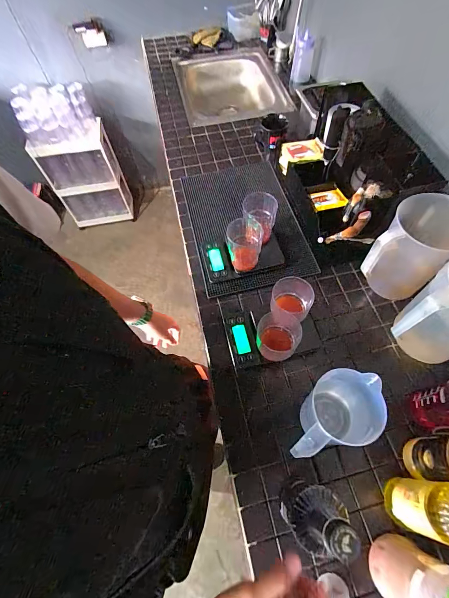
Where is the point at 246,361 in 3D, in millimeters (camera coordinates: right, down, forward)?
(50, 131, 643)

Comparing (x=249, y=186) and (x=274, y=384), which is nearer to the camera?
(x=274, y=384)

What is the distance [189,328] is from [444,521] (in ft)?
4.466

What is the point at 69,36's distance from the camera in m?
1.404

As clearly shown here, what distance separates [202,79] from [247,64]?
0.223 m

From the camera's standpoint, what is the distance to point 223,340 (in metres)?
0.683

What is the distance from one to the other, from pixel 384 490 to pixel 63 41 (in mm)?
2096

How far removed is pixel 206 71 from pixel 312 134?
2.670 ft

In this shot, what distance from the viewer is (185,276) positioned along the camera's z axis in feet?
5.723

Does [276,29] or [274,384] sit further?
[276,29]

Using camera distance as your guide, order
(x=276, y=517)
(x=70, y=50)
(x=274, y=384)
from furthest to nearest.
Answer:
(x=70, y=50) > (x=274, y=384) > (x=276, y=517)

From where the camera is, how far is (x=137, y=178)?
1.998 metres

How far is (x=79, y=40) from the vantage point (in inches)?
55.28

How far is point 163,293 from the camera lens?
1.721 m

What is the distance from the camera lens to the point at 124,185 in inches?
75.05

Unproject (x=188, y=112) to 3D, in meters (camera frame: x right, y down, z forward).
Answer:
(-0.135, -0.724, 1.134)

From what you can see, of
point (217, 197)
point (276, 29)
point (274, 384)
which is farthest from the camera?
point (276, 29)

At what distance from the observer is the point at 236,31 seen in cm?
141.6

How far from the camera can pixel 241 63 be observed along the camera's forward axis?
1.371 meters

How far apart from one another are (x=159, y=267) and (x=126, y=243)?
351 mm

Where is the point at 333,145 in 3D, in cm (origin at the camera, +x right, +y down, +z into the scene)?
(26.9, -37.7, 70.1)

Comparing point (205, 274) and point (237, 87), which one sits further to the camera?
point (237, 87)

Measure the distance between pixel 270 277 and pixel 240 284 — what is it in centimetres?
7.7
